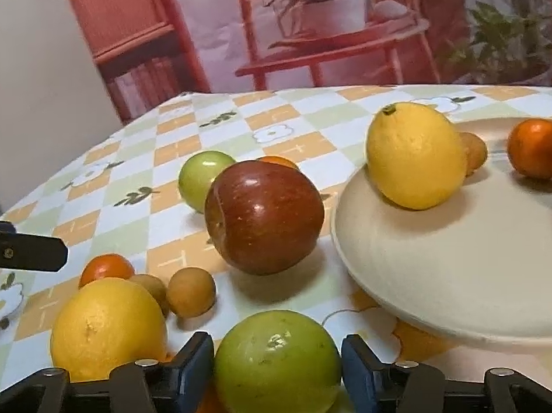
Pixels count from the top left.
(1) Leaving out the nearer of the green fruit seen at (276,365) and the dark red apple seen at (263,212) to the camera, is the dark red apple the one left?
Solution: yes
(2) Going from the bottom of the image toward the top, which do you get to later: the green fruit seen at (276,365) or the dark red apple?
Solution: the dark red apple
(3) A graduated filter darkens the photo progressively toward its bottom edge. Which of the green fruit seen at (276,365) or the dark red apple gets darkened more?
Solution: the green fruit
(4) Would the camera flash's light be weaker by the time it reached the green fruit seen at (276,365) than at the lemon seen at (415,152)?
Solution: no
(5) To carry something from the lemon over to the dark red apple, which direction in the camera image does the arm travel, right or left?
Solution: left
